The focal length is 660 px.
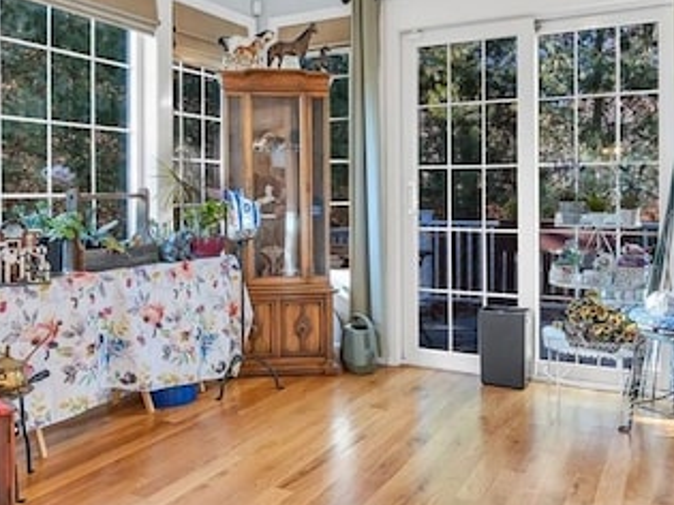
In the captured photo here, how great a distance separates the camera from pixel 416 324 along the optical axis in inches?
180

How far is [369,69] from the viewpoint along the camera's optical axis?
433cm

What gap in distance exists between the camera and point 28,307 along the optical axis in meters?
2.80

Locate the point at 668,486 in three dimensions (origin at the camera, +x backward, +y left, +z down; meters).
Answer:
(-2.70, -1.32, 0.92)

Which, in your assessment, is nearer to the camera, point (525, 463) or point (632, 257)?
point (525, 463)

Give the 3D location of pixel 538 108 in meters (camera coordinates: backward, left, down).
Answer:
(-4.04, -1.26, -0.91)

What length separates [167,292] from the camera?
3.49 m

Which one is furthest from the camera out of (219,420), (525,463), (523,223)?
(523,223)

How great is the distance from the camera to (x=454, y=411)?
3.60 meters

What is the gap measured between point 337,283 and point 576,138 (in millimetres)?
1870

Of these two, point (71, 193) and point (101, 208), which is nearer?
point (71, 193)

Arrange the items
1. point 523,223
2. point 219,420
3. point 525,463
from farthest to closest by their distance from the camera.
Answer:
point 523,223 → point 219,420 → point 525,463

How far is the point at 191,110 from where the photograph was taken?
438 cm

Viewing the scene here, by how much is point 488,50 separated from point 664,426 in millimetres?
2407

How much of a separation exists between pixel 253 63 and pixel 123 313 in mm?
1876

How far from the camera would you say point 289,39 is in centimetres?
469

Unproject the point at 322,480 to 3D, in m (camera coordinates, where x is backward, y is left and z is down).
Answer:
(-2.75, 0.06, 0.91)

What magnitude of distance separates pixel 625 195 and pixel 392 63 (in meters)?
1.72

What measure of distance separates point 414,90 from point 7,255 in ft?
8.96

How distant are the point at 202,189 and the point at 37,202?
1255 millimetres

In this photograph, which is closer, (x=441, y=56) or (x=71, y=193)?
(x=71, y=193)

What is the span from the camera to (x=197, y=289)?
367 centimetres

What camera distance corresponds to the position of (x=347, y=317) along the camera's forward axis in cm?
464
